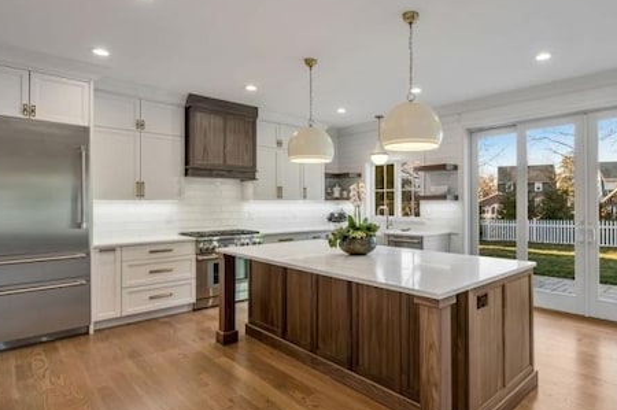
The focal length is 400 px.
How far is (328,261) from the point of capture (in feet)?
10.3

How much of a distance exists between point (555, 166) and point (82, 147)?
17.1 feet

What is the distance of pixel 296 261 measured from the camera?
3177mm

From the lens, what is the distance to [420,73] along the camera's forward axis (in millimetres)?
4035

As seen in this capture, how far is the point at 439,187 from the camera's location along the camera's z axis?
18.8 feet

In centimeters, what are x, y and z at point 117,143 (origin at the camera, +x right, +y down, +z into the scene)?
(-215, -72, 482)

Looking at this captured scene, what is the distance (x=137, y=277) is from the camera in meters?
4.74

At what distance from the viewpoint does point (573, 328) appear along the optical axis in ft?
13.1

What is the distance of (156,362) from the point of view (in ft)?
11.9

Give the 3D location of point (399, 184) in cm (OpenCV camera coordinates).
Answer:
(153, -35, 650)

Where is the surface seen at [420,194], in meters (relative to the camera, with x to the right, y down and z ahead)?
(1.73, -0.17, 6.01)

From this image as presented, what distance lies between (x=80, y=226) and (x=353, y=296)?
2904 millimetres

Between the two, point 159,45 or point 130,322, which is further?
point 130,322

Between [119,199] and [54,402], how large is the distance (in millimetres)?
2333

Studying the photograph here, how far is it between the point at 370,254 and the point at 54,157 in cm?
314

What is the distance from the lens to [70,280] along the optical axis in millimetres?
4288

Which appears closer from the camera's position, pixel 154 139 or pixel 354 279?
pixel 354 279

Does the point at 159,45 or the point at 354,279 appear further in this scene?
the point at 159,45

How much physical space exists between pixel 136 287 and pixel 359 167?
12.9 feet

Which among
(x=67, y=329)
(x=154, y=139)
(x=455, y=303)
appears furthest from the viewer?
(x=154, y=139)

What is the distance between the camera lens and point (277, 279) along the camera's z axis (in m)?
3.81

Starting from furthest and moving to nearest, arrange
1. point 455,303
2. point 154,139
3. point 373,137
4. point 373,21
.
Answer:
point 373,137 → point 154,139 → point 373,21 → point 455,303

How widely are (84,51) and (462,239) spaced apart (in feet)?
15.8
